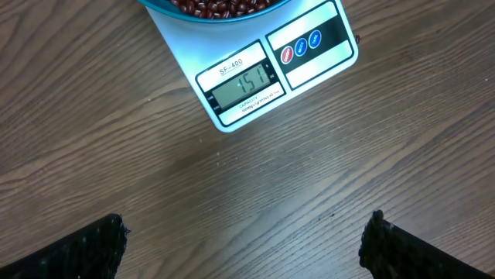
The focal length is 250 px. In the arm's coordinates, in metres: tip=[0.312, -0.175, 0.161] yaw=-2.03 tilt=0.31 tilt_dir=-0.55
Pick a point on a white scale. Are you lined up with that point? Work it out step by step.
White scale: at (253, 61)
Where the gripper would land: (243, 149)
Offset right in the picture ≈ 0.008 m
Offset up in the picture ≈ 0.084 m
Picture right, in the arm's axes = (cos(yaw), sin(yaw)) = (cos(-2.03), sin(-2.03)) = (-0.443, -0.896)
Picture up, in the arm's axes = (-sin(yaw), cos(yaw)) = (0.896, -0.443)
Move = offset right * picture right + offset up * picture up = 0.008 * (-0.443, -0.896) + 0.084 * (0.896, -0.443) = (0.072, -0.044) m
New position = tip + move = (0.312, -0.175) + (0.072, -0.044) = (0.384, -0.219) m
Length of the move = sqrt(0.072^2 + (-0.044)^2) = 0.084 m
Lined up (within 0.02 m)? 0.084 >= 0.02, so no
